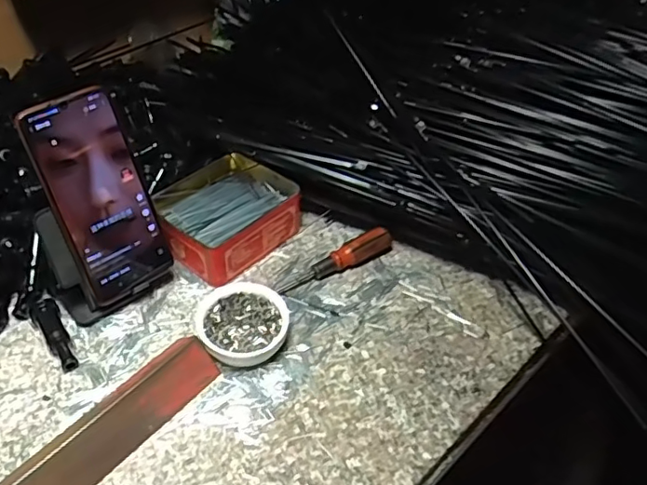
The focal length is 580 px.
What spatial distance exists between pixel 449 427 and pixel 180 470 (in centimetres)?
19.2

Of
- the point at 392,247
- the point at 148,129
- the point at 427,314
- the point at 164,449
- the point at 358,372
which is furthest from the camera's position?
the point at 148,129

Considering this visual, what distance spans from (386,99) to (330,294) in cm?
18.1

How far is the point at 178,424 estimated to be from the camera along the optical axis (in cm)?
41.4

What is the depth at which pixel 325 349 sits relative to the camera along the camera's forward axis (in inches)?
18.56

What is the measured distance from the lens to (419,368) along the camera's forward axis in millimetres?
465

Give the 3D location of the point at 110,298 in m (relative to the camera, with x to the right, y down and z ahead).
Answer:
(-0.181, 0.047, 0.471)

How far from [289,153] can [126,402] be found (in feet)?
0.902

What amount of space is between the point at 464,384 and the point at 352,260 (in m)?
0.143

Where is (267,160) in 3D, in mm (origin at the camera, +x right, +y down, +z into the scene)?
(-56, -80, 562)

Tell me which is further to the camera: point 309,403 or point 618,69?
point 618,69

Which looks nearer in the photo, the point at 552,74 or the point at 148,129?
the point at 552,74

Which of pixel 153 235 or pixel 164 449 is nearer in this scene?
pixel 164 449

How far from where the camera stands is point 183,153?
57.9 centimetres

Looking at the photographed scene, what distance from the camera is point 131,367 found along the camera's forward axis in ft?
1.464

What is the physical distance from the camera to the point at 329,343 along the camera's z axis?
1.562 ft

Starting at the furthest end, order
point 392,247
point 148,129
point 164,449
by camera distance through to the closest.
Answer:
point 148,129, point 392,247, point 164,449

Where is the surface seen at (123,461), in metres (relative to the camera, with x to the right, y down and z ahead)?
(-0.140, 0.153, 0.391)

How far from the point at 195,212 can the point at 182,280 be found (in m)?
0.072

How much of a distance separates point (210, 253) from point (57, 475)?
209mm

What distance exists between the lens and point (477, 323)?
50.3 centimetres

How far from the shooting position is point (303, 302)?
50.9cm

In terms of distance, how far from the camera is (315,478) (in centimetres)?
39.3
